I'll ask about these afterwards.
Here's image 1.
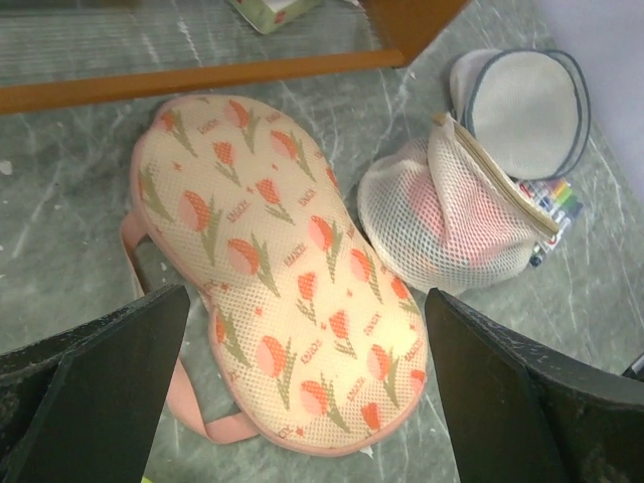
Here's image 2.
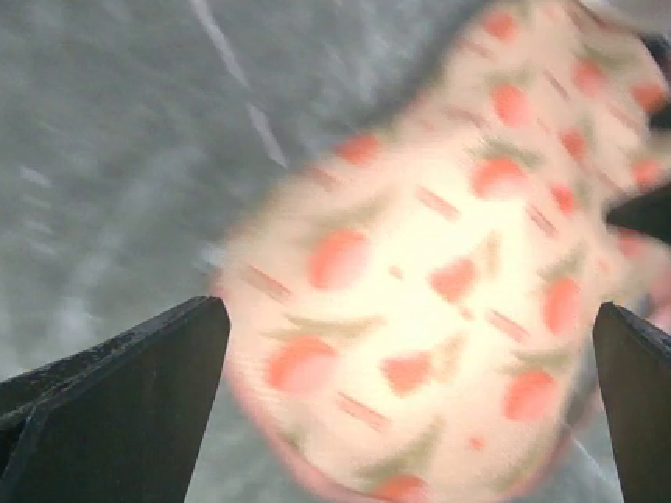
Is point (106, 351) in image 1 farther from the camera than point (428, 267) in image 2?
No.
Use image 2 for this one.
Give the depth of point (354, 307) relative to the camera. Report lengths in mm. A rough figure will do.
~285 millimetres.
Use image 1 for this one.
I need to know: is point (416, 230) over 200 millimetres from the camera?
Yes.
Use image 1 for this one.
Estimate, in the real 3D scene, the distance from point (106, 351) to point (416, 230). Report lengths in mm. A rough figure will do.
~314 millimetres.
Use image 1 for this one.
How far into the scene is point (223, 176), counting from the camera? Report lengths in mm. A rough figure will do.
~329 millimetres.
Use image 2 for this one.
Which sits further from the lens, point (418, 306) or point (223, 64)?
Point (223, 64).
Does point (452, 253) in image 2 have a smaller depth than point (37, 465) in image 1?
No.
